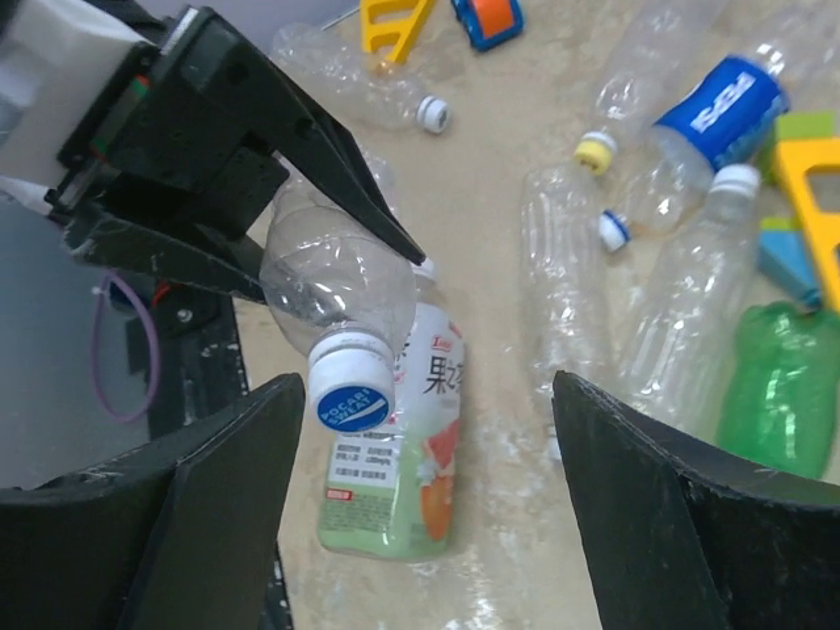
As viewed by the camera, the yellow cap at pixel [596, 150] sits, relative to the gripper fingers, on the right.
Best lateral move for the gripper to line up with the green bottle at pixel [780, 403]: right.
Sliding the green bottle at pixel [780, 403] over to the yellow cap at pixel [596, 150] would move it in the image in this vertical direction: up.
